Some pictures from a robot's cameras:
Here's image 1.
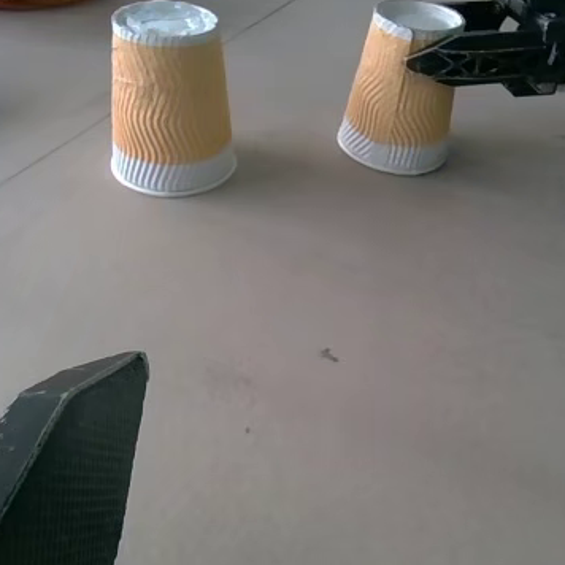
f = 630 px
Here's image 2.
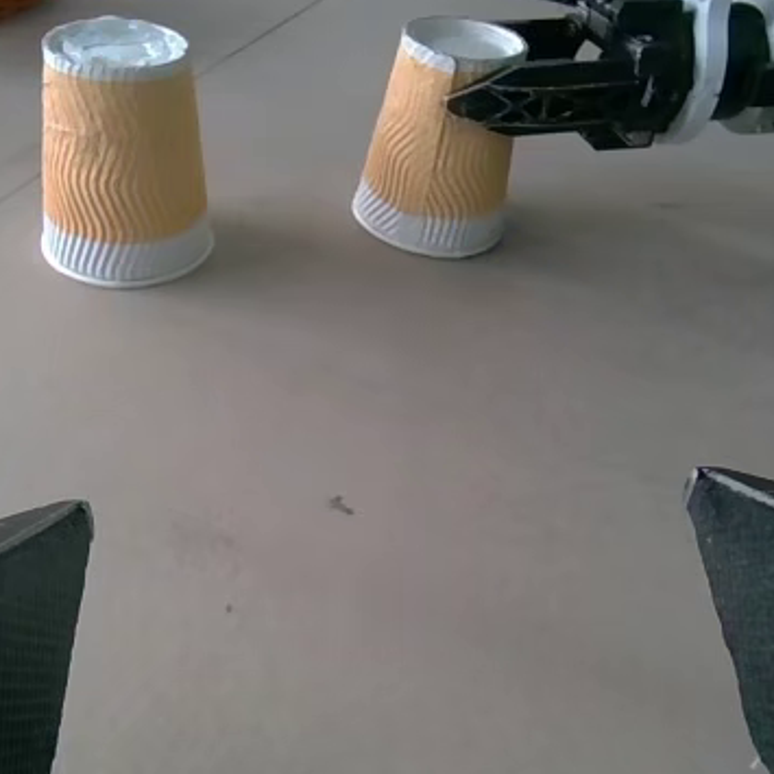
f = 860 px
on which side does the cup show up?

left

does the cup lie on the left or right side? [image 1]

left

